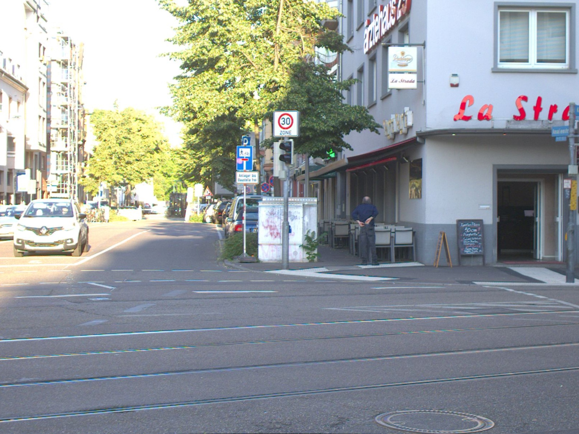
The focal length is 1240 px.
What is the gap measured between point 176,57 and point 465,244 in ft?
30.7

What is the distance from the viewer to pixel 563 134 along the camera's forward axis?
28.4 metres

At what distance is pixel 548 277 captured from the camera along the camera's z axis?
2751 cm

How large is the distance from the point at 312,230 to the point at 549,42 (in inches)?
294

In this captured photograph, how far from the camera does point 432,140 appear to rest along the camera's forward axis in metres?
30.3

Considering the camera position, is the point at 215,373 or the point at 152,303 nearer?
the point at 215,373

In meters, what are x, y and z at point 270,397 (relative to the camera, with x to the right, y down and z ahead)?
(-0.15, 1.35, 9.35)

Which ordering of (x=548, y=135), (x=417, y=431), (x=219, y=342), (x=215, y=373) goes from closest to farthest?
(x=417, y=431)
(x=215, y=373)
(x=219, y=342)
(x=548, y=135)

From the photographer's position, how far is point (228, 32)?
32.6 m

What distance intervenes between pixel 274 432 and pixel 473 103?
2295cm

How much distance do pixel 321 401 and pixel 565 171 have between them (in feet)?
73.0

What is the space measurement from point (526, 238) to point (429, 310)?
71.0ft

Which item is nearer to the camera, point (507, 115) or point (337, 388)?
point (337, 388)

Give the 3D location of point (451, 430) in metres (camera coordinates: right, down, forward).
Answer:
(1.06, 1.39, 8.13)

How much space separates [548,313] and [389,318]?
8.25ft

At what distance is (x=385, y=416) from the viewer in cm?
851

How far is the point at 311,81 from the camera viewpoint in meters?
33.9

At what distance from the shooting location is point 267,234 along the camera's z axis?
34.4 m

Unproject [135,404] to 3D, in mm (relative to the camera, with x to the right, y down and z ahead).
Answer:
(-1122, 1358, 9038)

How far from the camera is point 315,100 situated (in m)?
32.9

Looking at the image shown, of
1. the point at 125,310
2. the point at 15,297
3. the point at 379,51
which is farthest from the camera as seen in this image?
the point at 379,51

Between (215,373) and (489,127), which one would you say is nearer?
(215,373)

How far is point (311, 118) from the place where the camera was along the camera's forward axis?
93.1 ft
